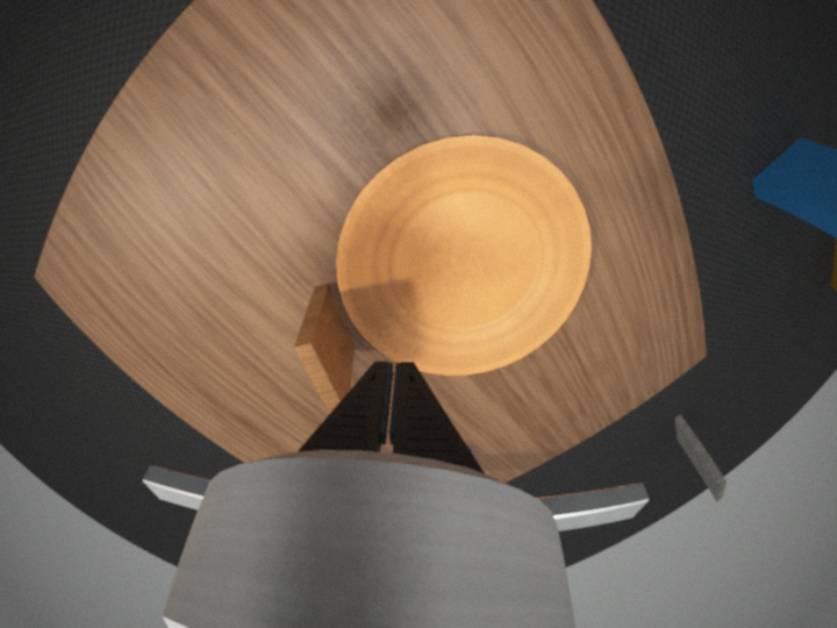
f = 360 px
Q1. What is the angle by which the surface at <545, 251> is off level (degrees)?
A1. 18

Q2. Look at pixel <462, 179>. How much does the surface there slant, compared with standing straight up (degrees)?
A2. 72

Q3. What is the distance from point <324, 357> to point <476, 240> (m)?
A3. 0.17

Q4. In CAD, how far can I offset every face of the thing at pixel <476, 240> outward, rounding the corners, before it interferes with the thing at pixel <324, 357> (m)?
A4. 0.01

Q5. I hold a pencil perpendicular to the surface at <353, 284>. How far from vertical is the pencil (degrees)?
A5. 16

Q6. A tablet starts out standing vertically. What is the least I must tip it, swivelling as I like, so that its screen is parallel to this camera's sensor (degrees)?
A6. 58

